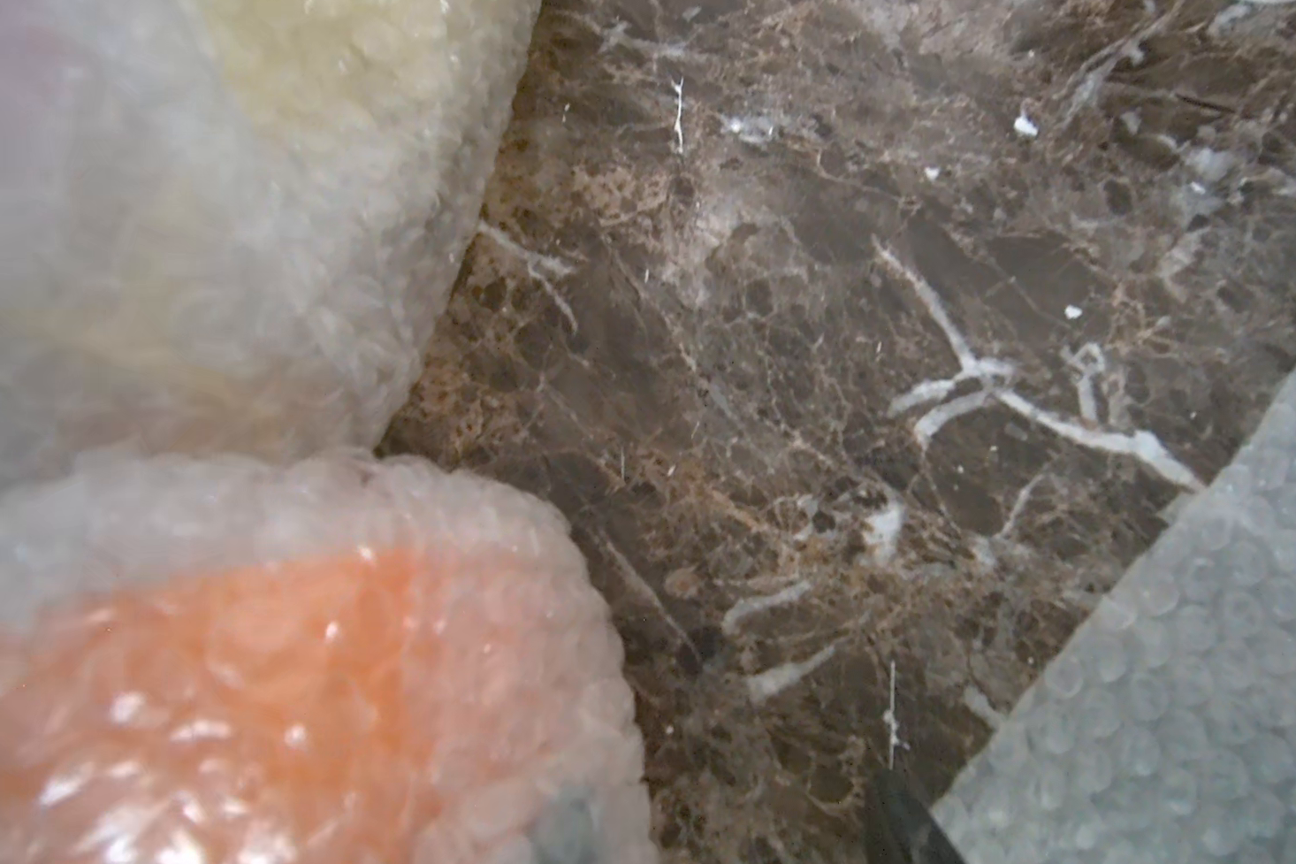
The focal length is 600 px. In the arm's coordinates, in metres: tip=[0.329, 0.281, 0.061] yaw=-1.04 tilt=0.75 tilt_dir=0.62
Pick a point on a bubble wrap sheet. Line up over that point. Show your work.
Bubble wrap sheet: at (194, 130)
Where the gripper would land: (748, 756)
Error right in the image ≈ -0.090 m
Error up in the image ≈ 0.100 m
Image right, in the arm's axes = (cos(yaw), sin(yaw)) = (cos(-1.04), sin(-1.04)) = (0.506, -0.862)
Image up, in the arm's axes = (-sin(yaw), cos(yaw)) = (0.862, 0.506)
Move = error right * image right + error up * image up = -0.090 * (0.506, -0.862) + 0.100 * (0.862, 0.506) = (0.041, 0.128) m
Goal = tip + move = (0.329, 0.281) + (0.041, 0.128) = (0.370, 0.409) m
Length of the move = sqrt(0.041^2 + 0.128^2) = 0.134 m
Lined up before moving (within 0.02 m)? 0.134 >= 0.02, so no
